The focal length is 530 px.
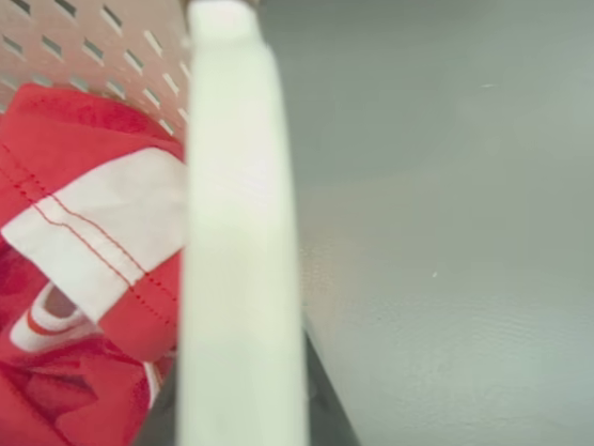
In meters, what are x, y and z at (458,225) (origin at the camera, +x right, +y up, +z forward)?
(0.072, -0.002, 0.244)

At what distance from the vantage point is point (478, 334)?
22.6cm

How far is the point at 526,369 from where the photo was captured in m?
0.22

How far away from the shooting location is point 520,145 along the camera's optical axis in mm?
254

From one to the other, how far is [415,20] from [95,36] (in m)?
0.18

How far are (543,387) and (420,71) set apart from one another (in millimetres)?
157

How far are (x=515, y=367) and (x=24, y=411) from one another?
0.19 meters

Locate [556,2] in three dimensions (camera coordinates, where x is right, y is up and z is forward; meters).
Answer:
(0.123, 0.103, 0.276)

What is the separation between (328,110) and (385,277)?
87 millimetres

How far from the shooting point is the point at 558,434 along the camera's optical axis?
0.21 m

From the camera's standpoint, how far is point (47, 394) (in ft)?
0.47

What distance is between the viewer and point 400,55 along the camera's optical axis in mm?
276

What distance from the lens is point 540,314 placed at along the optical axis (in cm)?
22.6

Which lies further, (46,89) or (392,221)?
(392,221)

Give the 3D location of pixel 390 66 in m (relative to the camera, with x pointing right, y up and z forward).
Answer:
(0.045, 0.074, 0.275)

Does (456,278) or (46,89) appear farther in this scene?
(456,278)

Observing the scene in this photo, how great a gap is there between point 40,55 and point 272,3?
15.8cm

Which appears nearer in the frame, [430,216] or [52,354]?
[52,354]

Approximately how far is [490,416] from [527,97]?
0.15m

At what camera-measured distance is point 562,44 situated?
268 mm

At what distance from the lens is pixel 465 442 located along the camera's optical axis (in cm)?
21.1
